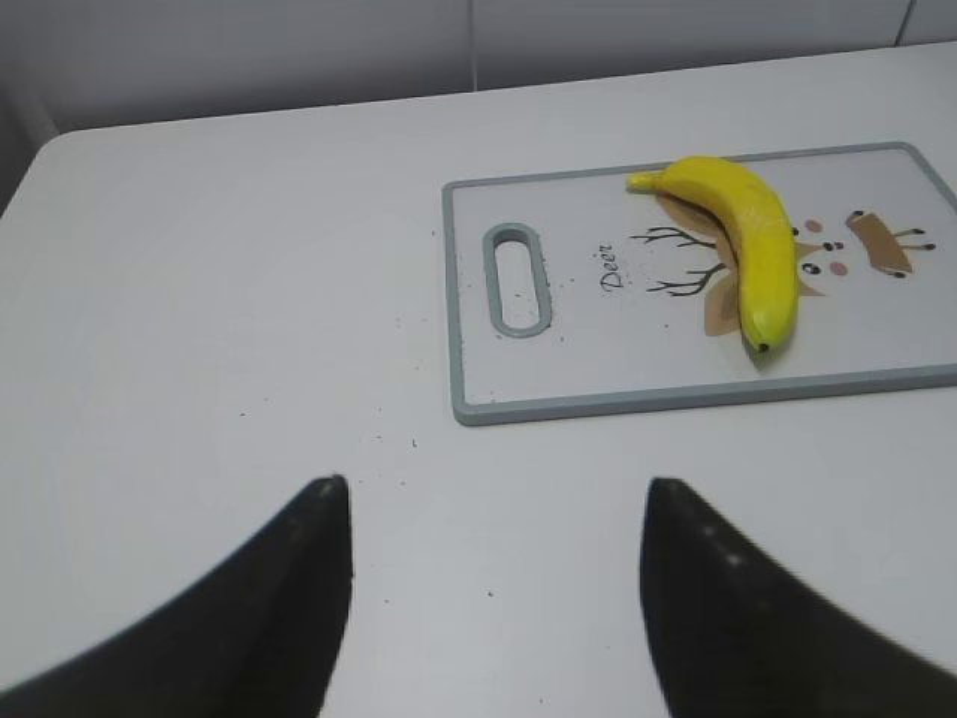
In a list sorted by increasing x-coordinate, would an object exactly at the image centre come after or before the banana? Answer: Before
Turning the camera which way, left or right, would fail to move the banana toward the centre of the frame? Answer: Left
